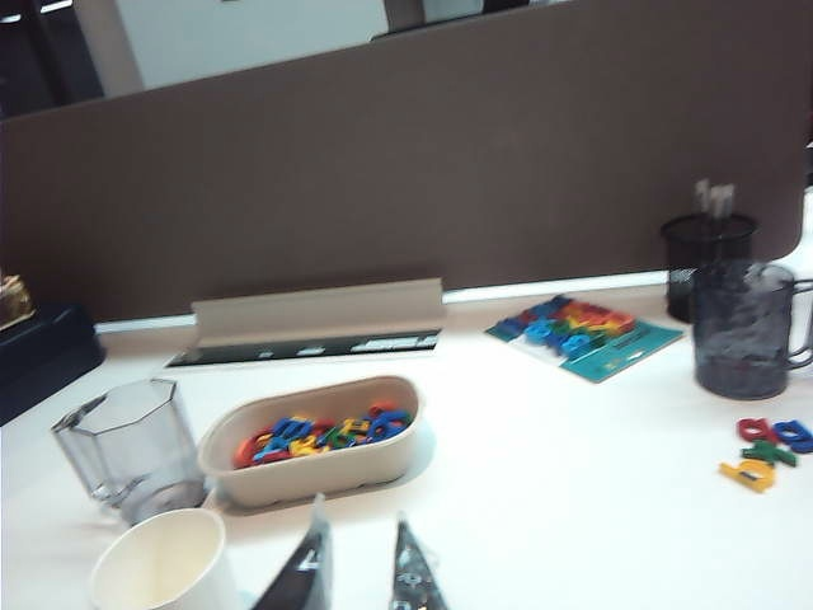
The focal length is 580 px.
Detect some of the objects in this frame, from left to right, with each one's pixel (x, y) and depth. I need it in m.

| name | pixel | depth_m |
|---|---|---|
| black box | [42, 353] | 0.735 |
| clear glass mug | [132, 449] | 0.429 |
| white paper cup | [175, 559] | 0.349 |
| colorful plastic letter | [243, 456] | 0.502 |
| colorful plastic letter | [276, 455] | 0.476 |
| colorful plastic letter | [294, 427] | 0.512 |
| colorful plastic letter | [308, 445] | 0.489 |
| colorful plastic letter | [334, 439] | 0.489 |
| colorful plastic letter | [349, 426] | 0.513 |
| colorful plastic letter | [380, 430] | 0.472 |
| beige plastic container | [386, 460] | 0.446 |
| black mesh pen holder | [692, 242] | 0.584 |
| clear glass mug | [742, 331] | 0.457 |
| colorful plastic letter | [751, 430] | 0.441 |
| colorful plastic letter | [757, 475] | 0.393 |
| colorful plastic letter | [764, 450] | 0.413 |

